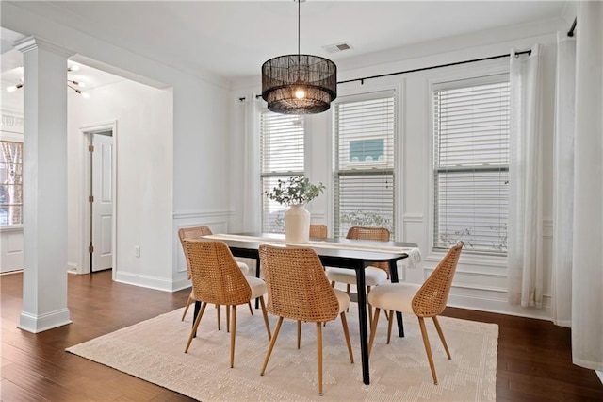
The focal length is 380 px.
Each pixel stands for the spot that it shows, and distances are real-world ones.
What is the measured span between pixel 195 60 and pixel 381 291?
3.59 meters

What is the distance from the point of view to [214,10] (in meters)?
3.36

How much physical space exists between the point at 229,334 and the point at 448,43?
11.7ft

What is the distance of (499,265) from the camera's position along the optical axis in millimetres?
3777

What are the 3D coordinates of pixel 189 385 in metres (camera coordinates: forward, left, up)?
(2.28, 0.67, -1.11)

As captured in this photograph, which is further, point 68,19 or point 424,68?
point 424,68

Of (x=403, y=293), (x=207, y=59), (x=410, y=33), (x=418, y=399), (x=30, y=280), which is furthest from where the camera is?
(x=207, y=59)

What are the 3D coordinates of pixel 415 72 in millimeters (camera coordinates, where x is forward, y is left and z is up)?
(4145, -1253, 1407)

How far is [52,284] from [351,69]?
381cm

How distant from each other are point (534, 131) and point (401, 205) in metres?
1.44

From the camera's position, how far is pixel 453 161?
4.02m

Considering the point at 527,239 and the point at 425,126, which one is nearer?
the point at 527,239

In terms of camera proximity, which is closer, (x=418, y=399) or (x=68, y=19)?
(x=418, y=399)

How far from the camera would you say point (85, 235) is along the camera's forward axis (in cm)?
553

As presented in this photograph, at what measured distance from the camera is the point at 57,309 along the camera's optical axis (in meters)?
3.33

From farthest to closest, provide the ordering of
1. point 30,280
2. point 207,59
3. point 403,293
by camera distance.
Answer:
point 207,59 → point 30,280 → point 403,293

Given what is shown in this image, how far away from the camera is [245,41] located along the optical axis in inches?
159

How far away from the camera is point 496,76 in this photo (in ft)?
12.5

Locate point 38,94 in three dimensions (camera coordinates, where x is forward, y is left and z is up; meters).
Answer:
(3.18, 2.21, 0.89)

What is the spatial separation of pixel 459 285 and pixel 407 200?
1.03m

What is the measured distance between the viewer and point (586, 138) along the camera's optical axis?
2.16 m

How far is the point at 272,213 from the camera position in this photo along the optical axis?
5.22m

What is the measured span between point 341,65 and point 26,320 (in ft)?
13.5
